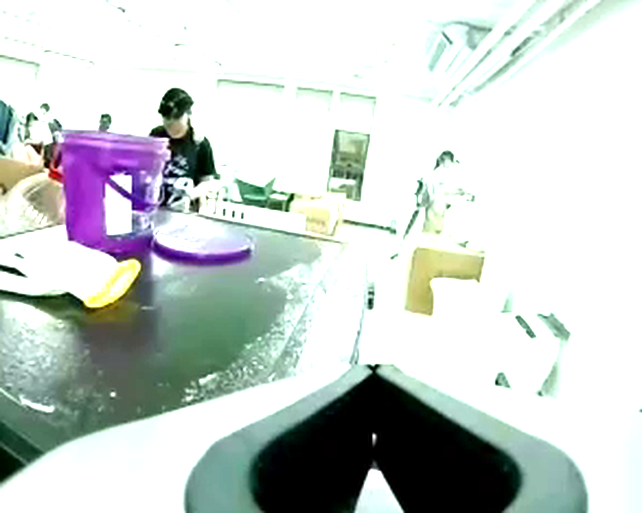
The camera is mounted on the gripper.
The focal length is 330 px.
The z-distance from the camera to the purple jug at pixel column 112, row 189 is 0.4 m.
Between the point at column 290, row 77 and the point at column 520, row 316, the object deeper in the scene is the point at column 290, row 77.
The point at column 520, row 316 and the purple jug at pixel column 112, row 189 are 2.2 m apart.
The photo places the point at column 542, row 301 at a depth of 2.0 m.
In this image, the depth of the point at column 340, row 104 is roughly 4.4 m.
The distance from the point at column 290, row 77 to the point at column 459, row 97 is 2.5 m.
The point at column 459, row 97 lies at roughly 4.2 m from the camera.
